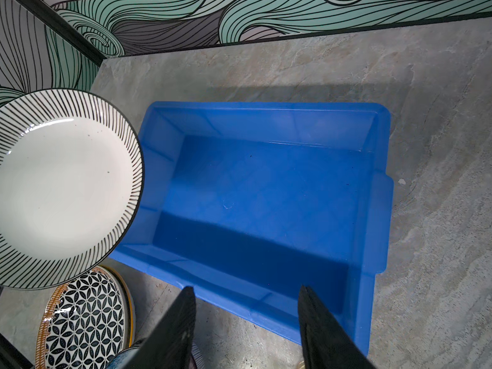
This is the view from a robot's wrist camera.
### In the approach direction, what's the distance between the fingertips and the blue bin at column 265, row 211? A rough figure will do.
About 0.22 m.

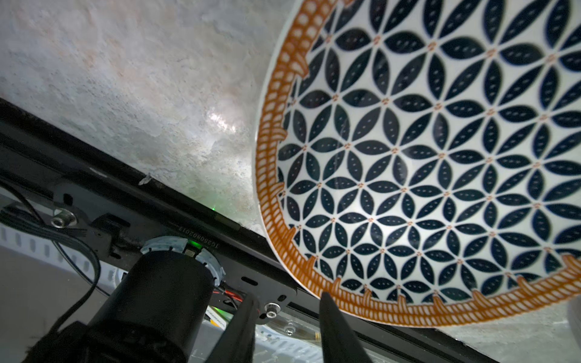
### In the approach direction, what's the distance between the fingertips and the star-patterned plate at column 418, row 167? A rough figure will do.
About 0.05 m.

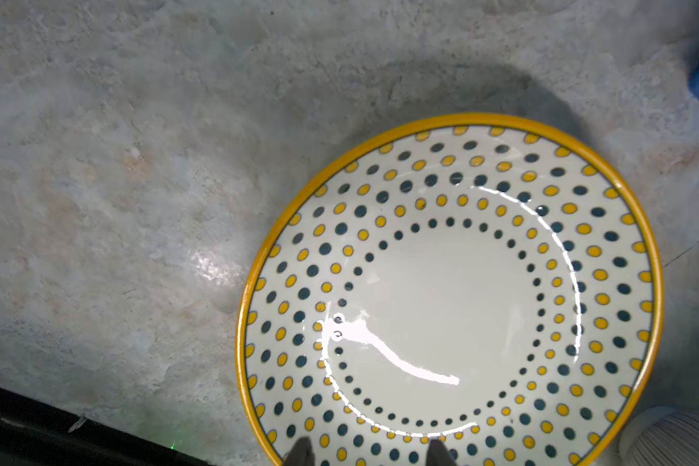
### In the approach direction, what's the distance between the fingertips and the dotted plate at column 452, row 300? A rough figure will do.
About 0.10 m.

